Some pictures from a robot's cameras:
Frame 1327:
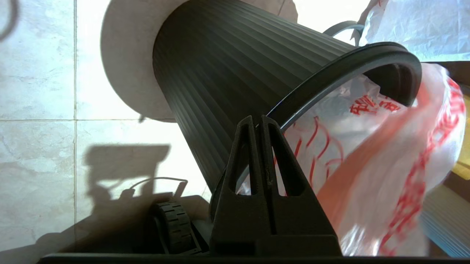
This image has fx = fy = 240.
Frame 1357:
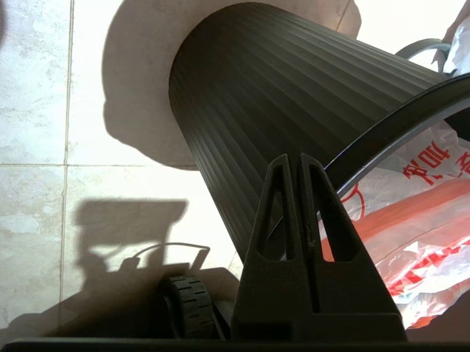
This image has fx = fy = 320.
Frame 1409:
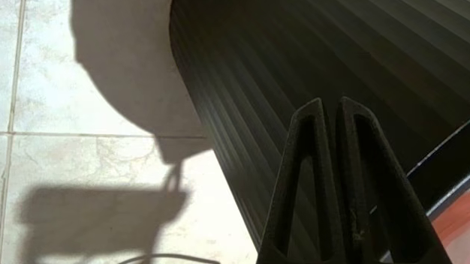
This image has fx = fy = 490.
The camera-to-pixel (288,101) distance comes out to 219mm.
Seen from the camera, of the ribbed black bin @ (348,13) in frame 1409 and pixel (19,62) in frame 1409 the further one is pixel (19,62) in frame 1409.
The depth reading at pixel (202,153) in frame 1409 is 477mm.
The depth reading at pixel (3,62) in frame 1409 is 355mm.
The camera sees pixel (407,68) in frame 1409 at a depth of 180mm.
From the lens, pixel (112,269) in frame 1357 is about 530mm away.
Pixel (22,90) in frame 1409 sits 373mm from the camera.
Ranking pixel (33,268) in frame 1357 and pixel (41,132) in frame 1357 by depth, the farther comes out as pixel (33,268) in frame 1357.
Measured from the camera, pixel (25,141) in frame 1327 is 342mm away.
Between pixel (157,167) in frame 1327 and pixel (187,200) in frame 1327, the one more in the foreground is pixel (157,167) in frame 1327.
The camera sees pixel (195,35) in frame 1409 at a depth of 321mm.
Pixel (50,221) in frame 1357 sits 425mm from the camera.
